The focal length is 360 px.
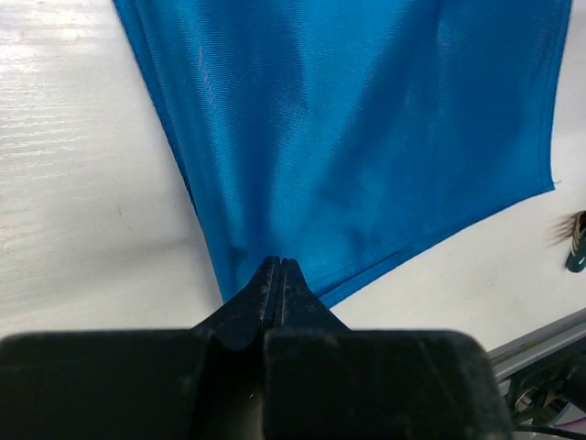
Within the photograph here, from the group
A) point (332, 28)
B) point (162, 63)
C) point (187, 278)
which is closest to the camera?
point (162, 63)

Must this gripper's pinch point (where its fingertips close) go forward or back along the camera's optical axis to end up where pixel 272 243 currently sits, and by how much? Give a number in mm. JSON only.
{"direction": "forward", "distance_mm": 24}

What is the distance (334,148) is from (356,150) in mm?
13

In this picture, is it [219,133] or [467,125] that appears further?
[467,125]

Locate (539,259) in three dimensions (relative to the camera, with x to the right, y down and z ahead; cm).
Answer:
(21.0, 3.0, 30.5)

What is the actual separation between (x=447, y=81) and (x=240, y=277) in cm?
14.8

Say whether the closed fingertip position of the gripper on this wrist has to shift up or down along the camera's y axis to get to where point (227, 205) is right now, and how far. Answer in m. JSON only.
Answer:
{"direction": "up", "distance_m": 0.025}

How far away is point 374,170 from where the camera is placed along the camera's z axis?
19.0 centimetres

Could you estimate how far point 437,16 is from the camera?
0.173 metres

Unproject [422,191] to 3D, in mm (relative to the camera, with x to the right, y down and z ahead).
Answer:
(75, -20, 211)

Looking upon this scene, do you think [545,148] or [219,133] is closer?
[219,133]

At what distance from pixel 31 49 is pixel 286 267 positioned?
0.367 ft

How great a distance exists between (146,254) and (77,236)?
28 millimetres

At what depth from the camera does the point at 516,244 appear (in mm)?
282

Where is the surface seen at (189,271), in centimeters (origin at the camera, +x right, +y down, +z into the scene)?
(-5.1, 2.2, 17.2)

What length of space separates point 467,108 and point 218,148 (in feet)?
0.477

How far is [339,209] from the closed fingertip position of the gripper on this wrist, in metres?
0.053

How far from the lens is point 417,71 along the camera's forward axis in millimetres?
179

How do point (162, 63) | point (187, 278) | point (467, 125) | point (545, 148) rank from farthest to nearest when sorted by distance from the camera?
point (545, 148)
point (467, 125)
point (187, 278)
point (162, 63)

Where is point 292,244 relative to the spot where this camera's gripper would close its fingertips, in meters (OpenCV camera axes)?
(0.004, -0.007, 0.031)

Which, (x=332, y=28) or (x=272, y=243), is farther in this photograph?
(x=272, y=243)

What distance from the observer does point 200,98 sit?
0.449ft

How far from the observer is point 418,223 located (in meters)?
0.218

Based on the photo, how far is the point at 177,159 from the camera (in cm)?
14.8

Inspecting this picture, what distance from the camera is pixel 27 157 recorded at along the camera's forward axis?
12.8 cm

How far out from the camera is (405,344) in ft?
0.107

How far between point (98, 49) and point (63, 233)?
0.233ft
